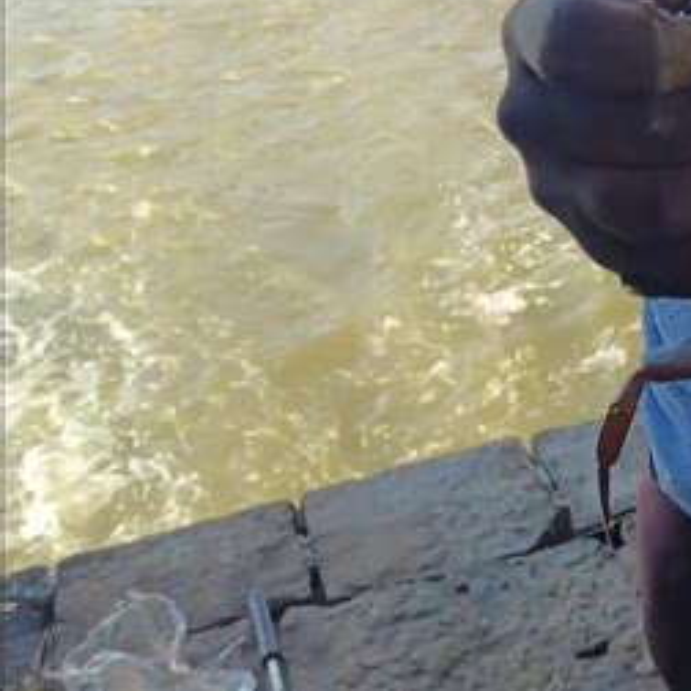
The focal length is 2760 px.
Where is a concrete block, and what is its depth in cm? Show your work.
Location: (185, 571)
Edge pixels: (56, 601), (300, 547)
Span in pixels = √((300 − 56)² + (601 − 547)²) = 250 px
True span ≈ 35.0 cm
Depth = focal length × true span ÷ span in pixels = 2760 × 35.0 ÷ 250 = 386.4 cm
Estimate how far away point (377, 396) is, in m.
5.377
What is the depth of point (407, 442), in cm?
517.6
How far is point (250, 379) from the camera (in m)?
5.463
